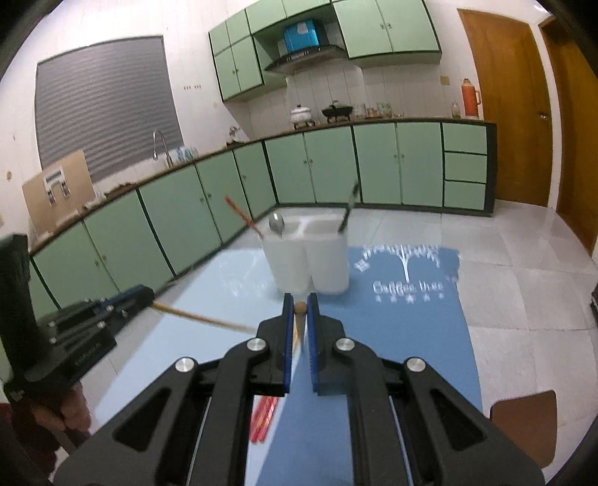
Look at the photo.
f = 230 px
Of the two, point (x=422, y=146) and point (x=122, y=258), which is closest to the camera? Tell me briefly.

Of point (x=422, y=146) and point (x=122, y=258), nearest the camera position is point (x=122, y=258).

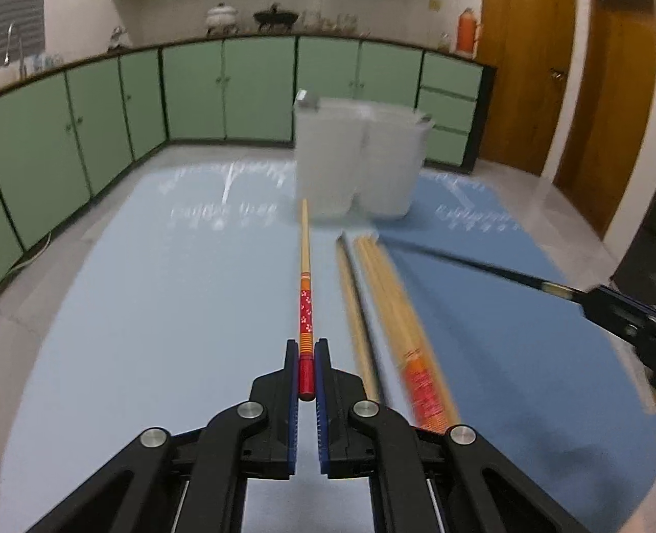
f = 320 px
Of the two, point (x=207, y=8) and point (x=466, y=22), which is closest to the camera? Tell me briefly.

Of point (x=207, y=8) and point (x=466, y=22), nearest the camera position is point (x=466, y=22).

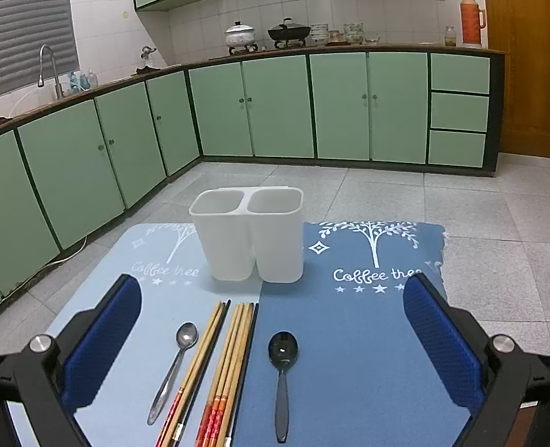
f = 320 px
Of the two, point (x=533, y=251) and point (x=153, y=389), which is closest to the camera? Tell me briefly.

Of point (x=533, y=251) and point (x=153, y=389), nearest the camera position is point (x=153, y=389).

